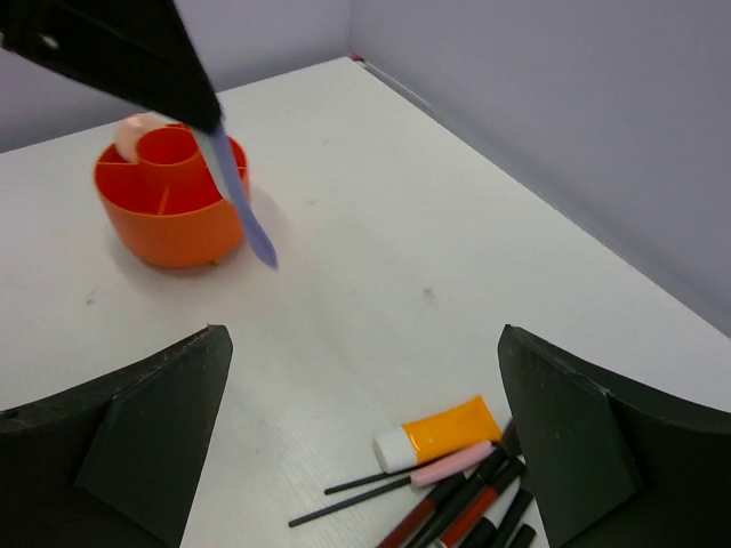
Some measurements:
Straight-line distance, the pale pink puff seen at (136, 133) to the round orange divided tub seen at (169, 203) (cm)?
9 cm
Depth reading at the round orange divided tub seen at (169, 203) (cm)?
44 cm
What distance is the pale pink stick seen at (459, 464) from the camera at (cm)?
38 cm
